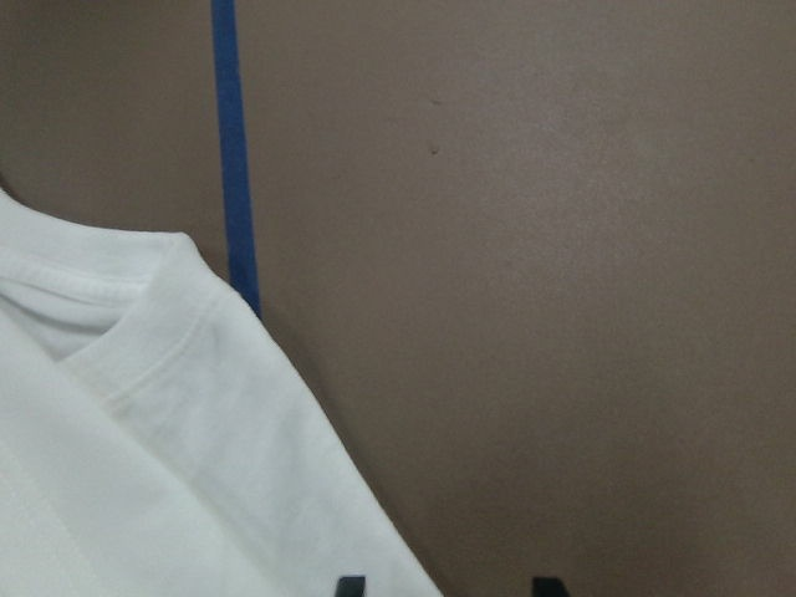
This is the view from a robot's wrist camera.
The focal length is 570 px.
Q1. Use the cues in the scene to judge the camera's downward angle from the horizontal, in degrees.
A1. 70

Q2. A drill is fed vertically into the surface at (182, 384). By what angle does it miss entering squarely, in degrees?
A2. 3

